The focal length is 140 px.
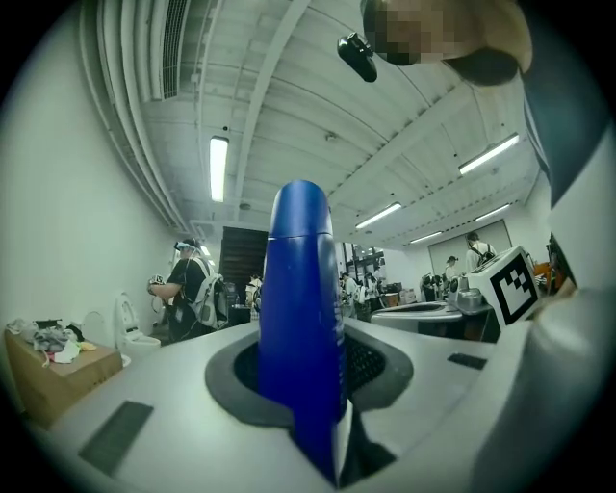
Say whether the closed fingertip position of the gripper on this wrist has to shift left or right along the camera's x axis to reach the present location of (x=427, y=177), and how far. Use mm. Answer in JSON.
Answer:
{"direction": "right", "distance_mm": 2349}

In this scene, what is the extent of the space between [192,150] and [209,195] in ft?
3.546

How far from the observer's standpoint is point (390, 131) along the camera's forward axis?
1.471 m

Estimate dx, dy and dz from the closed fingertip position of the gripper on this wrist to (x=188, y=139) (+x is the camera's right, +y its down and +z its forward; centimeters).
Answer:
(-154.8, -146.2, 120.2)

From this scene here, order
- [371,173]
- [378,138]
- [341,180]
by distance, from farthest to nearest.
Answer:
[341,180] → [371,173] → [378,138]

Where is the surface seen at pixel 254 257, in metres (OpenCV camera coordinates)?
(-1.706, 0.340, 4.603)

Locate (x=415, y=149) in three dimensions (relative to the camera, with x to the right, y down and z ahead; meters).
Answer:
(1.659, -1.493, 1.671)

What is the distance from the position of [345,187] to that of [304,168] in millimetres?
815

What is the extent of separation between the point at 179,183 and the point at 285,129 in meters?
2.106

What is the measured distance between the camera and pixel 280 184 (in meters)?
2.467

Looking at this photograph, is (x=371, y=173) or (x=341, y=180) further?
(x=341, y=180)

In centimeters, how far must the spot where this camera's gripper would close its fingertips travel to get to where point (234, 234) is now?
417.9

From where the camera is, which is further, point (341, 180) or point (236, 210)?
point (236, 210)

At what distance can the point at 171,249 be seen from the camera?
305.8cm

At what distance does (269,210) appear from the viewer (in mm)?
3300

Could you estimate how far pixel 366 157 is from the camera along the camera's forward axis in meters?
1.932

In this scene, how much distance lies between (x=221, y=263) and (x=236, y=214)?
84.89 inches

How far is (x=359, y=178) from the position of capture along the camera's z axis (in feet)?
7.100

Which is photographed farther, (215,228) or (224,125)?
(215,228)

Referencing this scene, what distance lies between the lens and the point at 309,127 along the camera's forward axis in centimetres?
148.0

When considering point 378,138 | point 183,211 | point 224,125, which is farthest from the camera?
point 183,211

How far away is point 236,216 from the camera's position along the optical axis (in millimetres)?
3023

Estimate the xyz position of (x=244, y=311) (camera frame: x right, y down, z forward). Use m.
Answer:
(-1.154, 1.205, 2.477)

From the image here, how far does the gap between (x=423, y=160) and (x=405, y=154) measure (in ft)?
1.360

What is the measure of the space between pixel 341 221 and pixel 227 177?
297.4 centimetres

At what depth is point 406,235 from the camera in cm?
481.6
